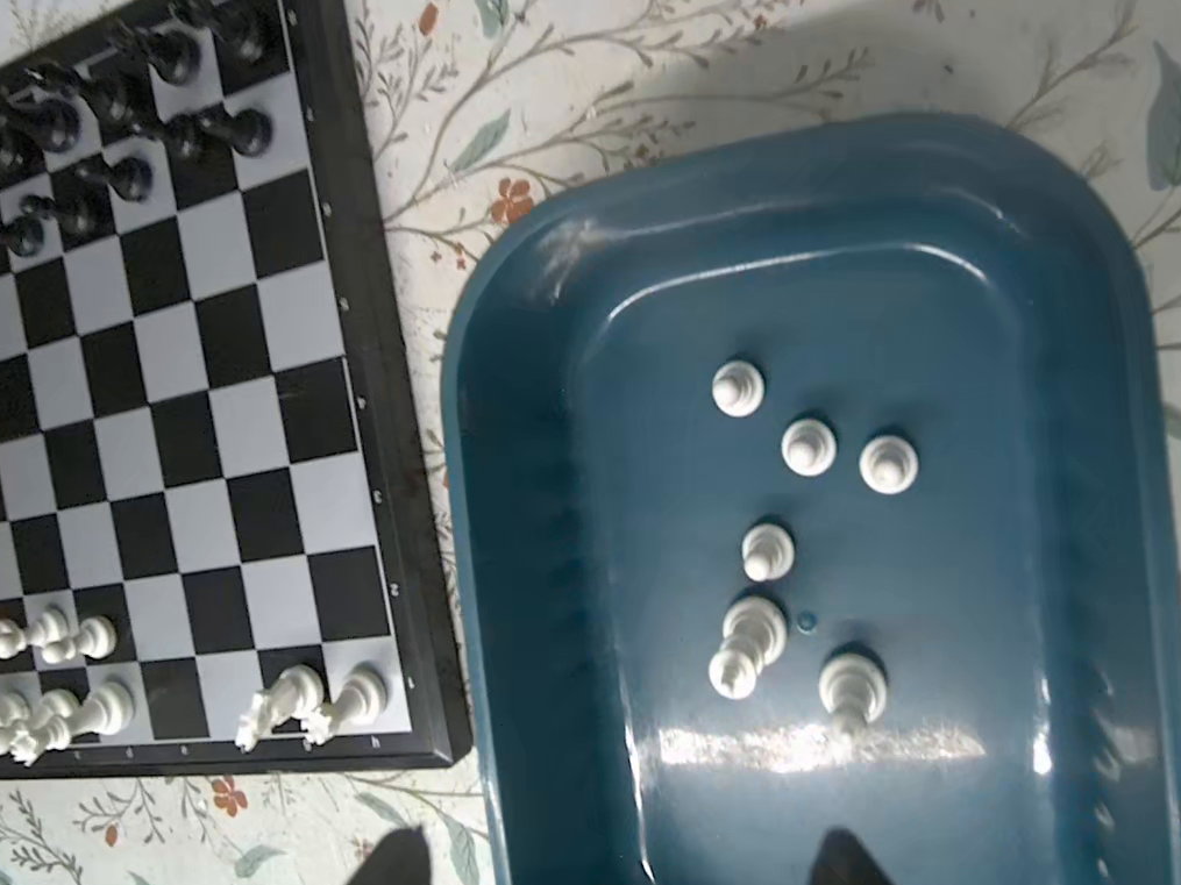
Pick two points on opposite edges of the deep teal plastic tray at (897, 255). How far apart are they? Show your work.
Actual size ≈ 16.4 cm
Edges: (472, 681), (1180, 616)
Size in pixels = sqrt((1180 - 472)^2 + (681 - 616)^2) = 711 px
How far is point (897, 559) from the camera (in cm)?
23.3
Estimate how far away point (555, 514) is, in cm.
24.9
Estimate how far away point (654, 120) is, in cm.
25.2
